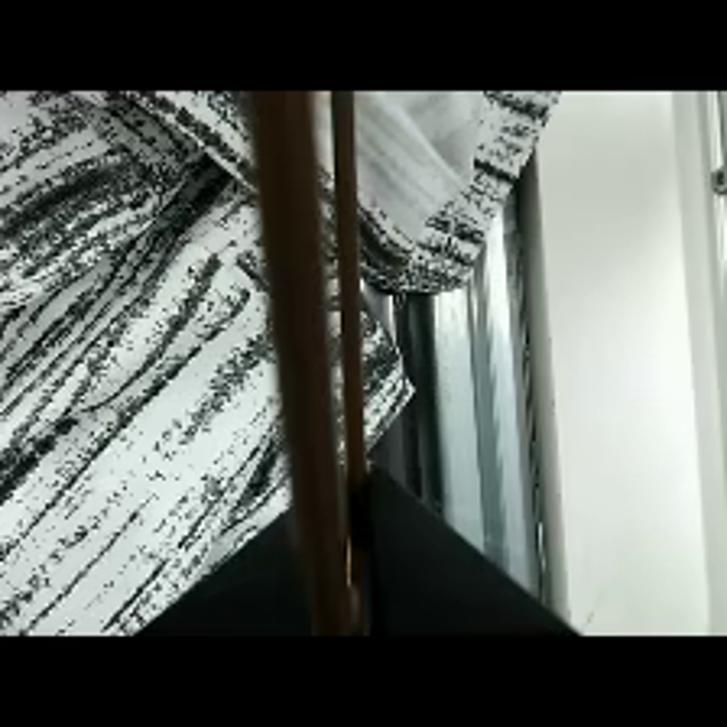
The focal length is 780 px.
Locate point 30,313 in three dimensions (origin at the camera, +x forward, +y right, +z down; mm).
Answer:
(210, -83, -17)

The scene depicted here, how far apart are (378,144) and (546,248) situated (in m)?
0.093

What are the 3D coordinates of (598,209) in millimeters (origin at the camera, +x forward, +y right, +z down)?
(303, 101, -65)

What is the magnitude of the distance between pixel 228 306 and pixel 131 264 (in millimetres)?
30

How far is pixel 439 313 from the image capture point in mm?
288

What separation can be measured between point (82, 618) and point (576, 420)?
0.772ft

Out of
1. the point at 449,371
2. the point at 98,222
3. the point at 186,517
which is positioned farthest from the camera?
the point at 449,371

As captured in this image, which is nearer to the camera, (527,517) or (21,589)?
(21,589)

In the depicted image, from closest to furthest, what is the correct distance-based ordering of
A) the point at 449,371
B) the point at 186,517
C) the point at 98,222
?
the point at 186,517
the point at 98,222
the point at 449,371

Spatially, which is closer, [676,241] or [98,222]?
[98,222]

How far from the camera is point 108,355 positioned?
207 millimetres

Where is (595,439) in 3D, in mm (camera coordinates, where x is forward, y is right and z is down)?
(304, 100, 25)

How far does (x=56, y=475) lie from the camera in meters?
0.213

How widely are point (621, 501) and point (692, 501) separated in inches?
1.27

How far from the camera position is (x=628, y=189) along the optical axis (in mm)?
306

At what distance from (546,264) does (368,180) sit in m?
0.093

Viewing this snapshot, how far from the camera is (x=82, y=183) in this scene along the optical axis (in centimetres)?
20.1

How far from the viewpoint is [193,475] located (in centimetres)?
22.5

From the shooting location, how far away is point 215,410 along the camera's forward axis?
0.226 meters

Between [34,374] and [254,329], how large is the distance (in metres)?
0.061

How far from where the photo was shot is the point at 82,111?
0.667 ft

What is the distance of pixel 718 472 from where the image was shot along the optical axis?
1.037ft

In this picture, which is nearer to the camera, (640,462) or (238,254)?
(238,254)
